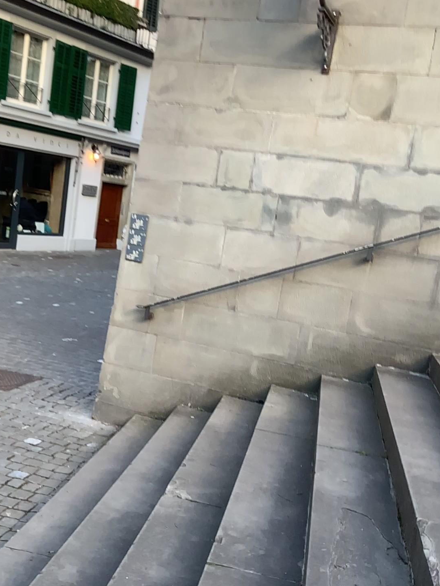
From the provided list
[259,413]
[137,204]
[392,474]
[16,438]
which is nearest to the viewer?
[392,474]

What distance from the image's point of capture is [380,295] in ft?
14.0

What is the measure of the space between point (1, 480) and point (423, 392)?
2.44m

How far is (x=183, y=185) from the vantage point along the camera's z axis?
185 inches

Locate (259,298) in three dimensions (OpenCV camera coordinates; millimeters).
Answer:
(274, 36, 4557)

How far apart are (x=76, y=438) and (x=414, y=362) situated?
2334 mm

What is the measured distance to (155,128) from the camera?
477 cm

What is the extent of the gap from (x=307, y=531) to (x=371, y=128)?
2.82m

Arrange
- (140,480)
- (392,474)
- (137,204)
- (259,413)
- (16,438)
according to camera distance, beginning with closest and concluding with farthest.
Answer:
(392,474) < (140,480) < (259,413) < (16,438) < (137,204)

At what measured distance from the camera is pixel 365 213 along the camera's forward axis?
4273 millimetres

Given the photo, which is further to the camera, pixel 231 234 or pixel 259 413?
pixel 231 234

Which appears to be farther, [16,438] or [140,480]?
[16,438]

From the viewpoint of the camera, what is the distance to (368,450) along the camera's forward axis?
3.08 metres

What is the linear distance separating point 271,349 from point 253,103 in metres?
1.73

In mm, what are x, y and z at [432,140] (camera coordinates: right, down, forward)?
(1357, -976, 4102)

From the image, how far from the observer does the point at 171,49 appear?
4671 mm

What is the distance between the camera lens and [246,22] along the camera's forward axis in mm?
4476

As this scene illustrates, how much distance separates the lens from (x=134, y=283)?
16.0 feet

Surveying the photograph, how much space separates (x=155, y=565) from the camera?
95.2 inches

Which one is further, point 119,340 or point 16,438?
point 119,340

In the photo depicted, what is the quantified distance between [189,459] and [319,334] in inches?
55.2

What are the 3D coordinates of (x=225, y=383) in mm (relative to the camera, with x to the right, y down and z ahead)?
(41, 645, 4673)

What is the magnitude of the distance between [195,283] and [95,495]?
1.76m
